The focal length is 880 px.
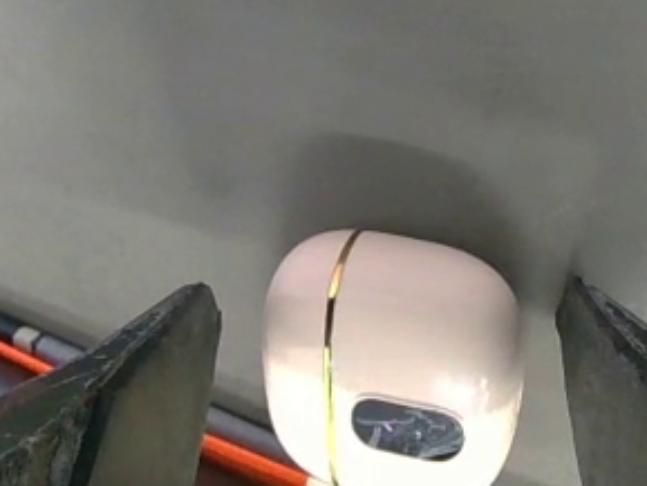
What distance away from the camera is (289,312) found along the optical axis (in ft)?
0.485

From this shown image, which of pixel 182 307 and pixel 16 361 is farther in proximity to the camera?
pixel 16 361

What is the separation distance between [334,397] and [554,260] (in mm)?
43

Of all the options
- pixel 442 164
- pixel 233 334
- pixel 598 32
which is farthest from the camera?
pixel 233 334

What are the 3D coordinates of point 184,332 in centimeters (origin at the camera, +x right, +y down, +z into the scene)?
(-1.9, 1.2, 12.8)

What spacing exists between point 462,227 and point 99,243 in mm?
76

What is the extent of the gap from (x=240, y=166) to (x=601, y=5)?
6.9 centimetres

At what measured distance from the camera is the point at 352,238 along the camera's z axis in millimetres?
146

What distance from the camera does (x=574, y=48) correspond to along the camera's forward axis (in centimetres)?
12.3

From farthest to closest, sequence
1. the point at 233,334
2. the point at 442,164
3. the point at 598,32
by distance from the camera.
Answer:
the point at 233,334 > the point at 442,164 > the point at 598,32

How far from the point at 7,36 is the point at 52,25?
0.010 meters

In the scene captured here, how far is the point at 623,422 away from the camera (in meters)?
0.106

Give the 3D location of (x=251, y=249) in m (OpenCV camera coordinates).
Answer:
(-0.013, 0.001, 0.168)

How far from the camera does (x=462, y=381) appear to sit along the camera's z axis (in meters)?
0.137

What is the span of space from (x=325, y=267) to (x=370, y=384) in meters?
0.020

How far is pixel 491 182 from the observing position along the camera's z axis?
5.55 inches

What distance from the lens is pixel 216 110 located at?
0.499ft

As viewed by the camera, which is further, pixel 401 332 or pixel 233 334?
pixel 233 334

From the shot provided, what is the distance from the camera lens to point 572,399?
0.448 ft

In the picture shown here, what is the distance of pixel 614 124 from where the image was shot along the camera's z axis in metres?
0.127

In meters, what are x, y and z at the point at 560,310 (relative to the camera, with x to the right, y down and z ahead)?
(0.040, 0.011, 0.147)

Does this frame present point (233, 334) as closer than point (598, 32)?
No

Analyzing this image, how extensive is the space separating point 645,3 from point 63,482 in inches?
3.66
